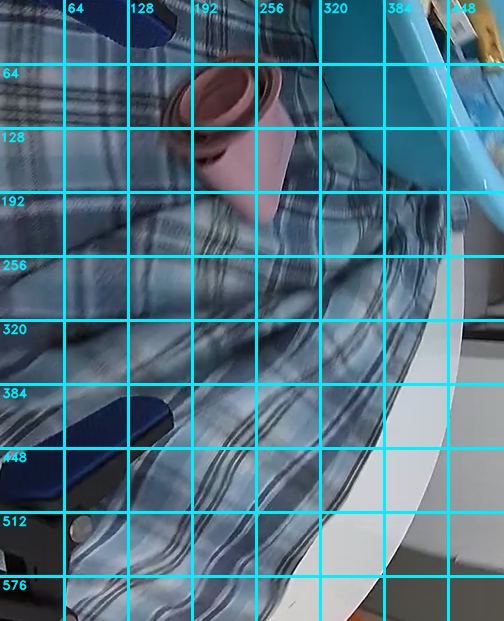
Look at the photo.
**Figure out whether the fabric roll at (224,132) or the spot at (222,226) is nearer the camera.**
fabric roll at (224,132)

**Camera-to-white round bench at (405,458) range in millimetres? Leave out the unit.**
387

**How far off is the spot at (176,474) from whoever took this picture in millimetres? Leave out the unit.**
186

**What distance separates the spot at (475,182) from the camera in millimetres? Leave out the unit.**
169

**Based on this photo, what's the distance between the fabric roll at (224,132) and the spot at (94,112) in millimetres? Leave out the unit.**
57

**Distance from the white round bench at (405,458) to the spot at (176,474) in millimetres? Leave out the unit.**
284

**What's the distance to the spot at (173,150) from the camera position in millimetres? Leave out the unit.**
178

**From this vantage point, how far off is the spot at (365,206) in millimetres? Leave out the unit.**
257

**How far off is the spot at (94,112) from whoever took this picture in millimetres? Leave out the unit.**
150

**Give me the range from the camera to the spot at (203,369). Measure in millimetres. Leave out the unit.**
175

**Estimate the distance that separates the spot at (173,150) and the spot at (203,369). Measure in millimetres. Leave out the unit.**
98

